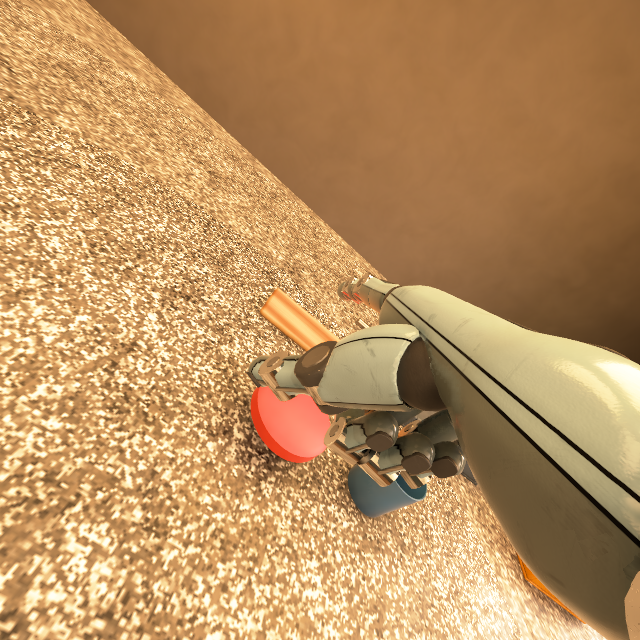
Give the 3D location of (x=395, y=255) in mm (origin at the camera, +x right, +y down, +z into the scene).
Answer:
(855, -731, 3755)

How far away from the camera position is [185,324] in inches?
16.99

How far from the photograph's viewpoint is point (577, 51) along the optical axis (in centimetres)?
270.8

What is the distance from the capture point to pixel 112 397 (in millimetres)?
313

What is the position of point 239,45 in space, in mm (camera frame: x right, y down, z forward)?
(-745, -2539, 3066)

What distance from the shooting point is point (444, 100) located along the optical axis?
3.01m

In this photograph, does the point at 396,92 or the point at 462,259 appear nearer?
the point at 396,92

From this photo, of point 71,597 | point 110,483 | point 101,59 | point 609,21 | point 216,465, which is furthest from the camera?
point 609,21

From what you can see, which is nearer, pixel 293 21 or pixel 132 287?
pixel 132 287

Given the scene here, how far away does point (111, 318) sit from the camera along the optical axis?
365 mm

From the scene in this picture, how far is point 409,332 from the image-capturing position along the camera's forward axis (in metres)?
0.11

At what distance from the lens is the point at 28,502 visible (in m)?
0.23

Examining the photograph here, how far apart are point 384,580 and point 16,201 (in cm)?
60.9

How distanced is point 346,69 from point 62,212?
3.42 m

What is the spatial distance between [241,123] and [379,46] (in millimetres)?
1456

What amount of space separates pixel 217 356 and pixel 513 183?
371.1 centimetres

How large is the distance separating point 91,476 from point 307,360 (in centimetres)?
24.2

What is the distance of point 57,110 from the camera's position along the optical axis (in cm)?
54.1

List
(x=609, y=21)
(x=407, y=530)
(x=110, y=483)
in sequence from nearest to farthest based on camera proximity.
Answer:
1. (x=110, y=483)
2. (x=407, y=530)
3. (x=609, y=21)

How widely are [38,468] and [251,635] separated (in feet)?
0.70

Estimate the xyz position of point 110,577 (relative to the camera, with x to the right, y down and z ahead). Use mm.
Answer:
(-148, 182, 235)

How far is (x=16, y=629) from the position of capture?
0.638 feet

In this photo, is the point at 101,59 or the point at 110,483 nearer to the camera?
the point at 110,483
